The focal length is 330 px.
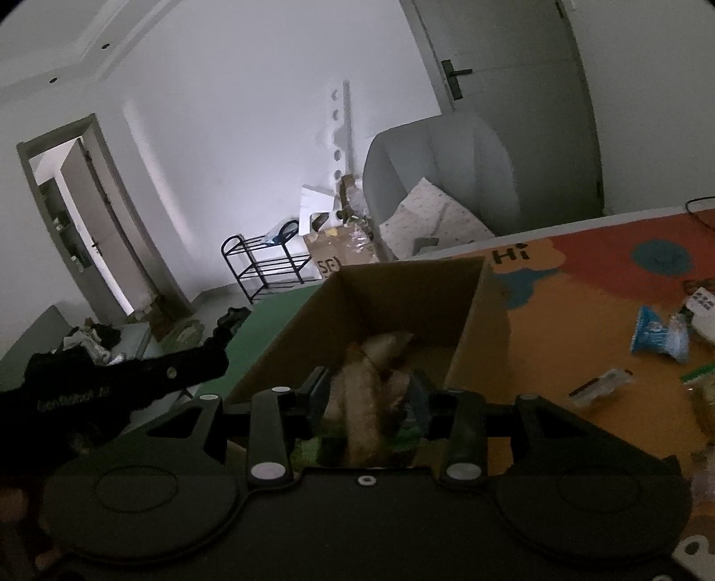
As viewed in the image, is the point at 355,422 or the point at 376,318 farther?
the point at 376,318

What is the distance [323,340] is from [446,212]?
76.0 cm

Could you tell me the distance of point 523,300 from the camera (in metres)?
0.343

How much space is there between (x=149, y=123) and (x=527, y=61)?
98.98 inches

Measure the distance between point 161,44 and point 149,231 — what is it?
4.872 feet

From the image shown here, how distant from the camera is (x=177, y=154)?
1981 mm

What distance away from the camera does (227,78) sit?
64.14 inches

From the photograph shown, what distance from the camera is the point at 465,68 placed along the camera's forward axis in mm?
1387

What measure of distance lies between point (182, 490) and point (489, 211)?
1006mm

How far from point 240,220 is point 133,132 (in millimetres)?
1225

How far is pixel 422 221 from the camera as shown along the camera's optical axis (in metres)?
0.964

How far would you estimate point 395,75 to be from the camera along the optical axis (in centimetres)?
149.5

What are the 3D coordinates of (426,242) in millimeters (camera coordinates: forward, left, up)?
(929, -170, 150)

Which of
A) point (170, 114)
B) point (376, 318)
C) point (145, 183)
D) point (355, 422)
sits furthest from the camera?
point (145, 183)

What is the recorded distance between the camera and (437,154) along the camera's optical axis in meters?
0.961

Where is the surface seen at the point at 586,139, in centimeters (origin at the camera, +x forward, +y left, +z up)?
(141.5, -122.4, 86.4)

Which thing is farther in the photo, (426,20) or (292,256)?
(292,256)

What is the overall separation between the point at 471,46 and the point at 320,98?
88.1cm

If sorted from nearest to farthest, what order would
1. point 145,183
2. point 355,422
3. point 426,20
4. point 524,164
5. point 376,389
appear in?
point 355,422
point 376,389
point 426,20
point 524,164
point 145,183

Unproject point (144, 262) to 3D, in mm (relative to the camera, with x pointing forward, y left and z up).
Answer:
(2365, 1870, 274)

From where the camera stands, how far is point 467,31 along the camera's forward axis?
126.3cm

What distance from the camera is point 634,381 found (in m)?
0.204

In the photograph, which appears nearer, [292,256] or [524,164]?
[524,164]
